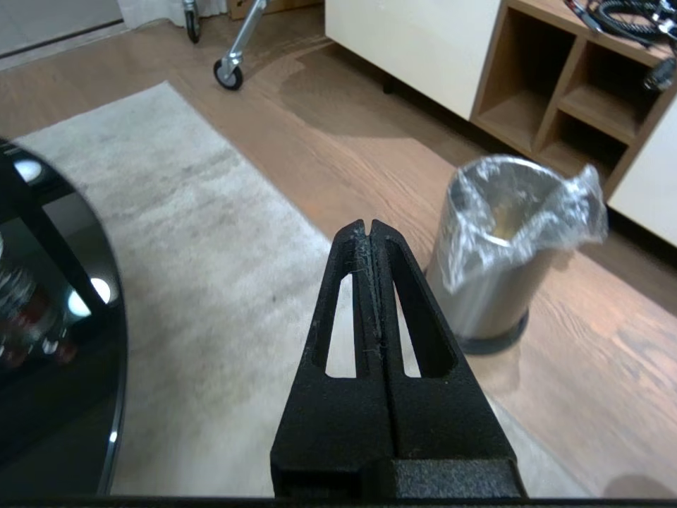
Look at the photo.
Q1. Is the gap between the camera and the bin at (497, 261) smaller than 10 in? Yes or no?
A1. No.

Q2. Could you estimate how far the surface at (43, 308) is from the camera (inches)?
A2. Approximately 14.9 in.

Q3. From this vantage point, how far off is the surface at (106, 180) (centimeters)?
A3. Approximately 118.7 cm.

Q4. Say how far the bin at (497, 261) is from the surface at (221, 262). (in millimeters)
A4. Approximately 621 mm.

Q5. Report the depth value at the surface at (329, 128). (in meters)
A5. Approximately 1.353 m.

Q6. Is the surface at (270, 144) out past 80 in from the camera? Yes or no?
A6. No.

